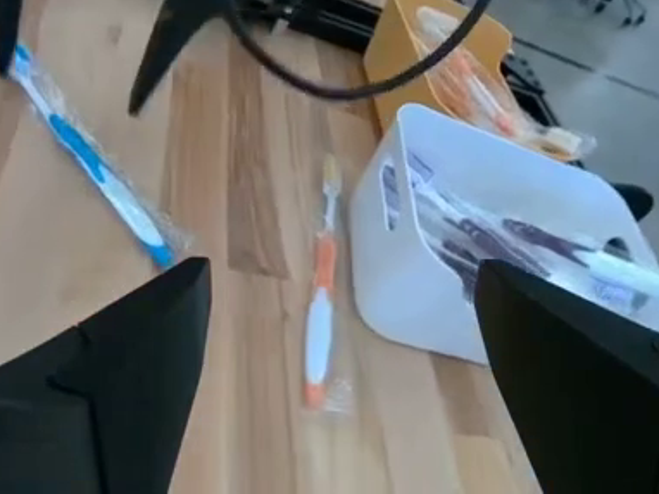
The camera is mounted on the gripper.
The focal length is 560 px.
The white bin at (497,246) — left of the gripper or not?
1) Yes
2) No
-> 2
Along the tool's pointing axis, how far past the tip is the white bin at (497,246)?
1) 17.6 inches
2) 8.9 inches
3) 4.5 inches
4) 2.3 inches
-> 2
Forward distance along the approach axis, fingertips to the orange-and-white toothbrush at (323,303)?
1) 7.5 inches
2) 13.4 inches
-> 1
